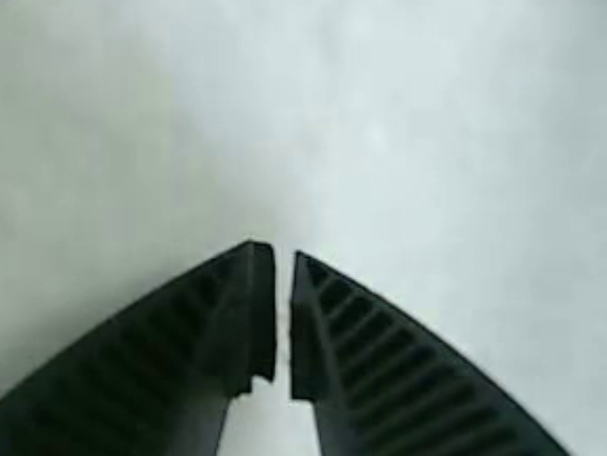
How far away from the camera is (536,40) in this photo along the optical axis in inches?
5.37

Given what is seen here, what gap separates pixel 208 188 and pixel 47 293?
0.085ft

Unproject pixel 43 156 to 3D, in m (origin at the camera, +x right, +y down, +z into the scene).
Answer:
(-0.036, -0.010, 0.131)

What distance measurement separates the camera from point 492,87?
13.6 cm

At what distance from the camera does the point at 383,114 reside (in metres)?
0.135

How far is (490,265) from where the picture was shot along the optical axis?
0.137 metres

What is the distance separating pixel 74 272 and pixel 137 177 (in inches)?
0.61

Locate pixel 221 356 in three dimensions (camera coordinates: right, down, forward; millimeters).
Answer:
(-10, 15, 112)

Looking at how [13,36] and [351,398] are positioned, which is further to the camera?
[13,36]

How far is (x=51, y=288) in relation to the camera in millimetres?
132

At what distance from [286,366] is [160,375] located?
33mm

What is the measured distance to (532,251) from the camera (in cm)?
13.7

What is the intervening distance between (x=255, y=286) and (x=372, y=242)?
0.82 inches

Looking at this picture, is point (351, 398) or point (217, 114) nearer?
point (351, 398)

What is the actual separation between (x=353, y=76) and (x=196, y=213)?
3.0 centimetres

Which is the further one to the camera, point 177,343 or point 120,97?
point 120,97

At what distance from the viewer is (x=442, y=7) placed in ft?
0.444

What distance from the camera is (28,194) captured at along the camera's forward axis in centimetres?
13.1

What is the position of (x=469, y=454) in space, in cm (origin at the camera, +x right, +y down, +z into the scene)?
(1.6, 2.2, 9.3)

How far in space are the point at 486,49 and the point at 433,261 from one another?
1.25 inches

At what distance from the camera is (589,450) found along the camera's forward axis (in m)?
0.139
